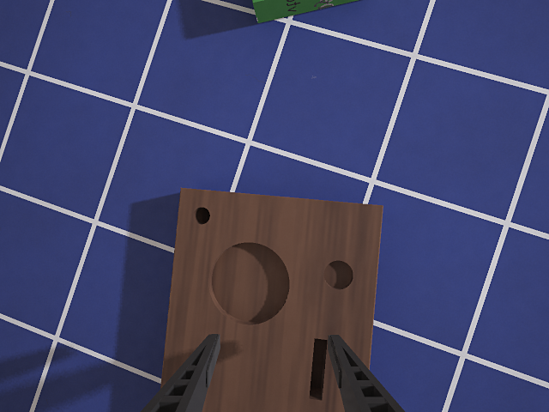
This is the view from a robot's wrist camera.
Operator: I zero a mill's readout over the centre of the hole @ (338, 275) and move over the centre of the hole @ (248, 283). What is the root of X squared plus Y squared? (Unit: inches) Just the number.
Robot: 1.5
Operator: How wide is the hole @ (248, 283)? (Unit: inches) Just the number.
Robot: 1.4
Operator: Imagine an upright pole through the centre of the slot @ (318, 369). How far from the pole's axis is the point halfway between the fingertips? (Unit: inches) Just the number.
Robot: 1.0
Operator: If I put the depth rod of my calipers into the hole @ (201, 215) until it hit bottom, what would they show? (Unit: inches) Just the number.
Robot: 0.5
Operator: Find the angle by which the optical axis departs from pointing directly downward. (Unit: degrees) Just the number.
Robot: 6
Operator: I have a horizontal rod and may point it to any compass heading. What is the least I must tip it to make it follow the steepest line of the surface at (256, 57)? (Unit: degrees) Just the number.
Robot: 0
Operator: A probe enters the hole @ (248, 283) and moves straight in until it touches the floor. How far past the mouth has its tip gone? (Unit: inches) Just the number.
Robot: 0.2
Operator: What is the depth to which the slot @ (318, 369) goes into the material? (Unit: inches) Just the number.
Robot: 0.4
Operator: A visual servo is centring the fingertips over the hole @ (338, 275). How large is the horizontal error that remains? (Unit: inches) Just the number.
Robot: 1.3
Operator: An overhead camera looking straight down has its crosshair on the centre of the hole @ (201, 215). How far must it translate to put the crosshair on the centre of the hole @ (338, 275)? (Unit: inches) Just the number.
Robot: 2.5
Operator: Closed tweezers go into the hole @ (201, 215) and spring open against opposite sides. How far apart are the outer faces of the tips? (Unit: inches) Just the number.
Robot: 0.3
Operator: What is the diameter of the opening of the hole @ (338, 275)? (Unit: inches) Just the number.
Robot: 0.5
